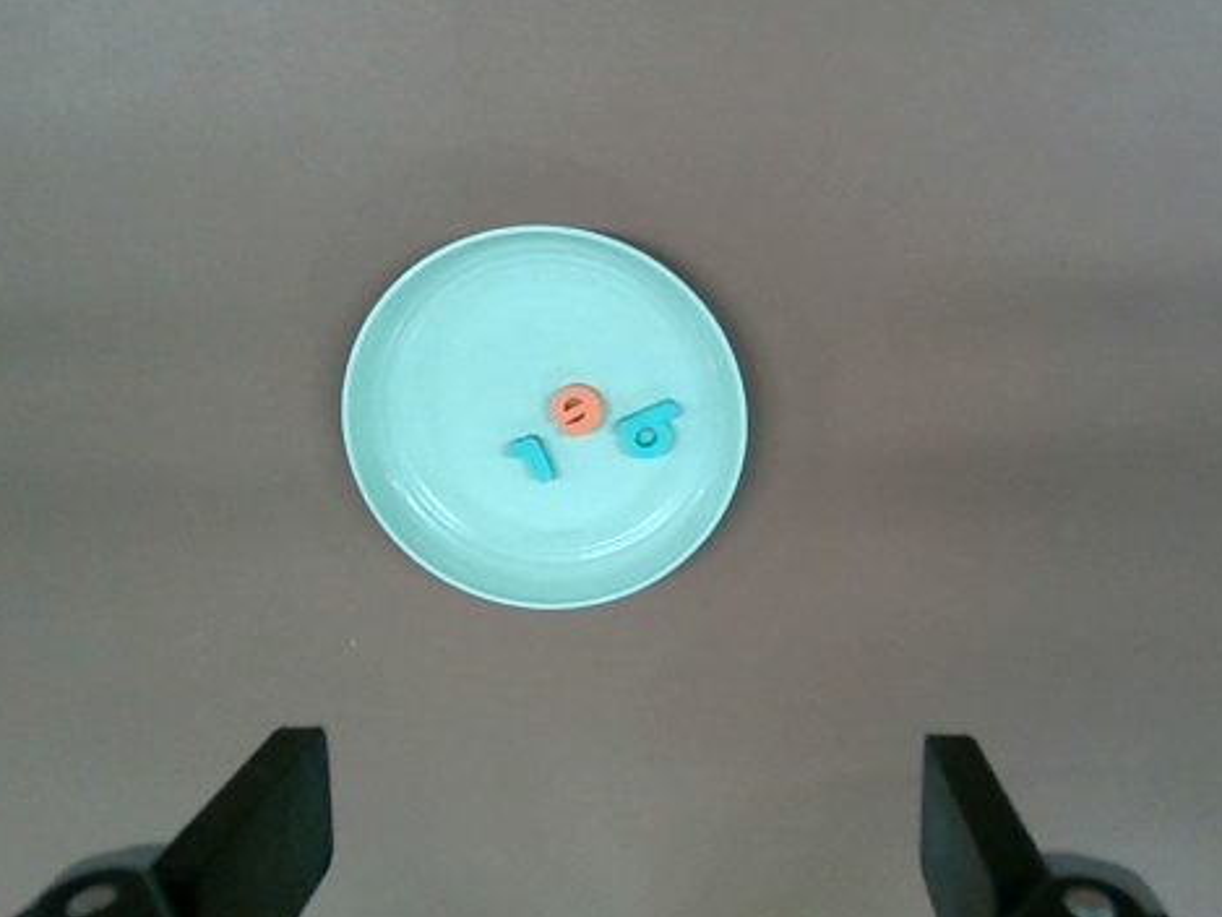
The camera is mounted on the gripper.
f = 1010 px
How wide is the green plate, so I know how far to open the claw? Reply in plain English.
The physical width of the green plate comes out to 0.200 m.
What is the depth value of the green plate? Reply in plain English.
Along the camera's viewing axis, the green plate is 0.518 m out.
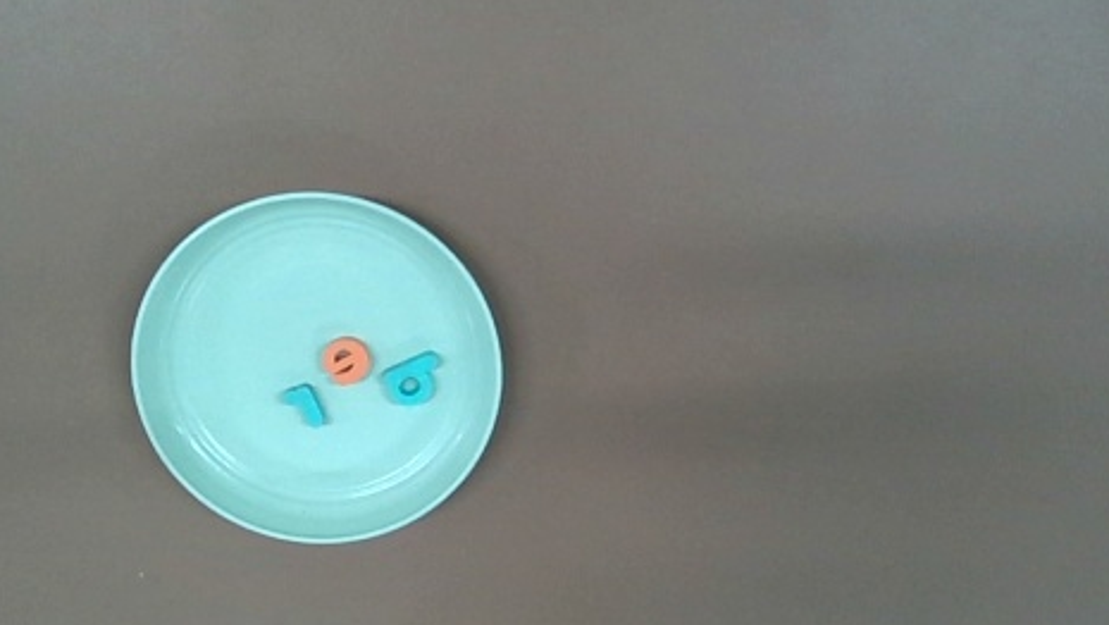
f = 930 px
What is the depth value of the green plate? Reply in plain English.
Along the camera's viewing axis, the green plate is 0.523 m out.
